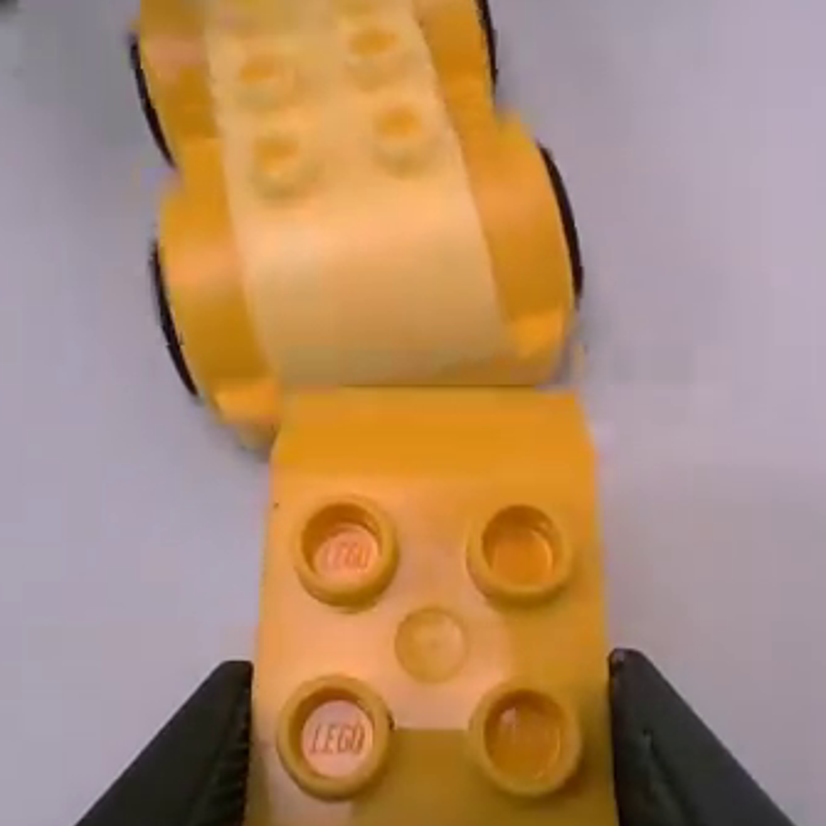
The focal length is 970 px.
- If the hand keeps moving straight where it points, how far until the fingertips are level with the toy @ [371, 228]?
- 4.8 cm
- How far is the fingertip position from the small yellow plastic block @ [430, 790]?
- 1.3 cm
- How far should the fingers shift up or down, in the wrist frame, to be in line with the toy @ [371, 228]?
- Up by 3.3 cm
